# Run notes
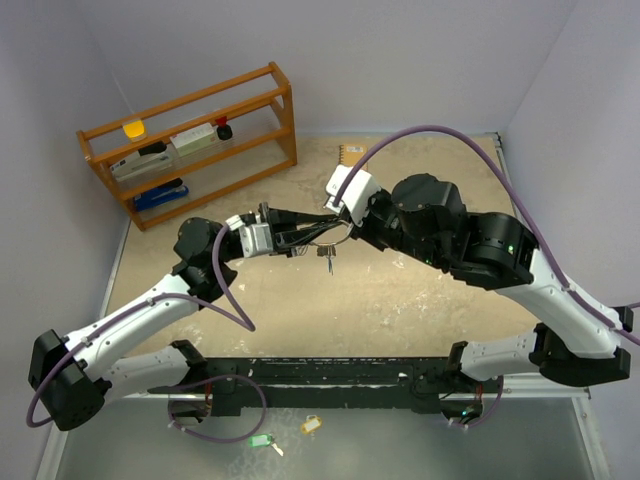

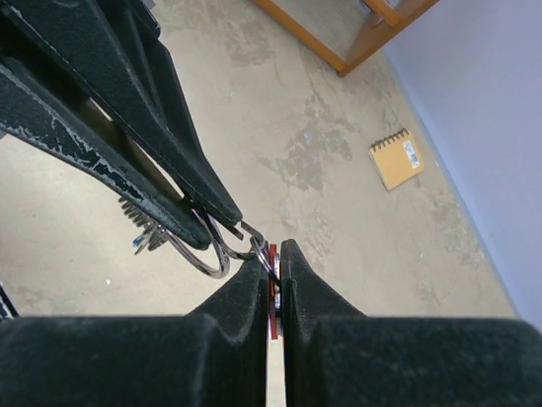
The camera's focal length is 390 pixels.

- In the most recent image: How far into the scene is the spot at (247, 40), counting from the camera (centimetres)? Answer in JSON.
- {"answer_cm": 62.1}
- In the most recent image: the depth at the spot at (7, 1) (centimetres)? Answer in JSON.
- {"answer_cm": 8.6}
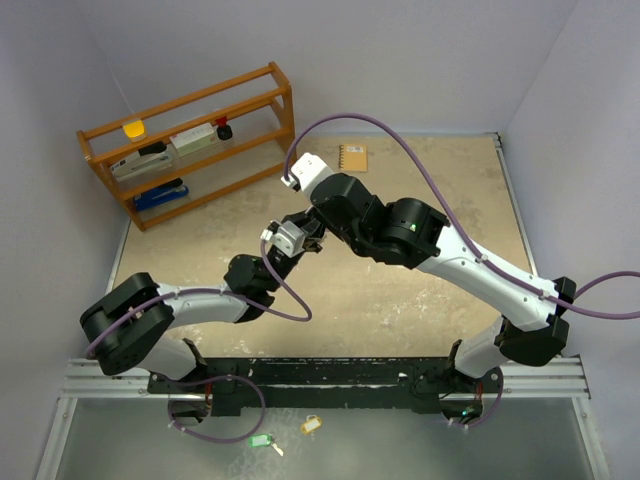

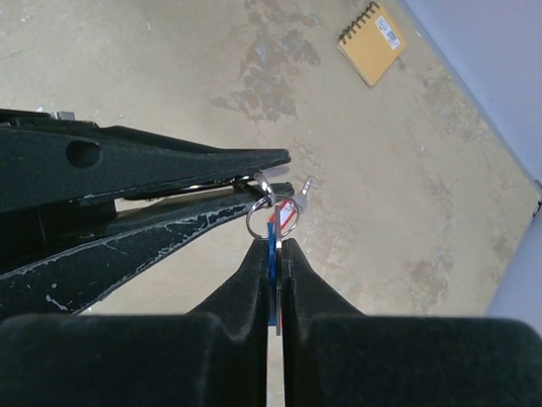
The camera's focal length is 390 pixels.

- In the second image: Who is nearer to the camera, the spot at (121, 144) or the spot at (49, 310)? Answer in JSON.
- {"answer": "spot at (121, 144)"}
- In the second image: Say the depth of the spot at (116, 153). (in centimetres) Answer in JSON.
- {"answer_cm": 10.8}
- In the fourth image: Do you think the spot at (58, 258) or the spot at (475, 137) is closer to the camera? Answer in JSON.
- {"answer": "spot at (58, 258)"}
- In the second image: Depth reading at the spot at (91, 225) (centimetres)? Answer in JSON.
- {"answer_cm": 48.7}
